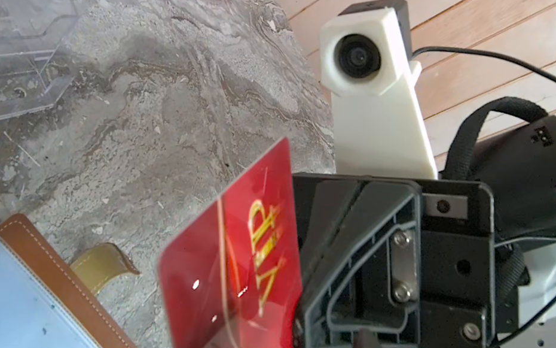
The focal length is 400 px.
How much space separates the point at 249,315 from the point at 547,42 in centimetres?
67.7

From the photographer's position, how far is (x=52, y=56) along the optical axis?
26.3cm

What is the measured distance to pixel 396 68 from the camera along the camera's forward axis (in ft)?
0.545

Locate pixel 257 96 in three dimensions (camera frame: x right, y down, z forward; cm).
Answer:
(-2.4, -8.7, 46.9)

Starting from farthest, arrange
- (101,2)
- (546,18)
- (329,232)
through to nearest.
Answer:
1. (546,18)
2. (101,2)
3. (329,232)

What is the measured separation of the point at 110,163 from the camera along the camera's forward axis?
0.911ft

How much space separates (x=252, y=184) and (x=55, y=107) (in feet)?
0.725

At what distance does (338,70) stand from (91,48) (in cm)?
20.8

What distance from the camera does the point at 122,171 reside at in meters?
0.284

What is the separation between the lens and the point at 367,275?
6.98 inches

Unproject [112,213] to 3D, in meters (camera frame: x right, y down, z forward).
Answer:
(-0.109, 0.023, 0.270)

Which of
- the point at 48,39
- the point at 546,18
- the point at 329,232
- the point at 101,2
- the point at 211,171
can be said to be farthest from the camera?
the point at 546,18

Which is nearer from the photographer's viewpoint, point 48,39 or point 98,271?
point 98,271

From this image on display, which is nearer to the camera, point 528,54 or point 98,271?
point 98,271

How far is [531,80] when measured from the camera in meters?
0.616

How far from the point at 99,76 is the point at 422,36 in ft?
1.750

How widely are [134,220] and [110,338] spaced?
0.070 meters

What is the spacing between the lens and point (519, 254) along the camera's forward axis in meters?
0.258

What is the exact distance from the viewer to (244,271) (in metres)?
0.092

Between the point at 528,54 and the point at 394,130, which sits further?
the point at 528,54

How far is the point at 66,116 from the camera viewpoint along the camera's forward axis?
26.0 cm

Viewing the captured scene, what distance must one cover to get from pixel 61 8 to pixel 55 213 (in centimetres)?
14.2

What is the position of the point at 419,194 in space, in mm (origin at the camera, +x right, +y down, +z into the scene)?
(61, 8, 176)
